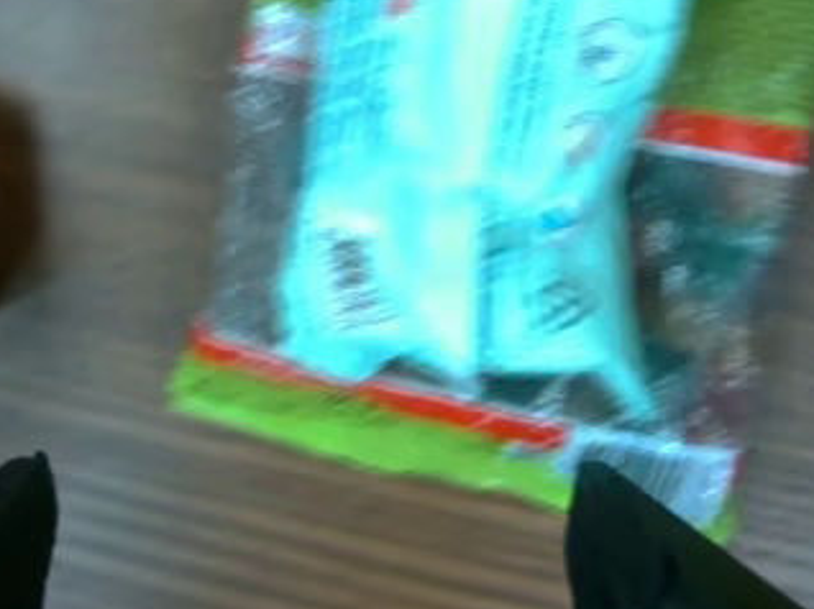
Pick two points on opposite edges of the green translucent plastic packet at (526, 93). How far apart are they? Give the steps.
True span: about 13.5 cm
Endpoints: (246, 42), (810, 145)
Span in pixels = sqrt((810 - 246)^2 + (145 - 42)^2) = 573 px
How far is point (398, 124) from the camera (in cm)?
16.6
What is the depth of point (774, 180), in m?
0.183
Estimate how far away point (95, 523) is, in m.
0.243
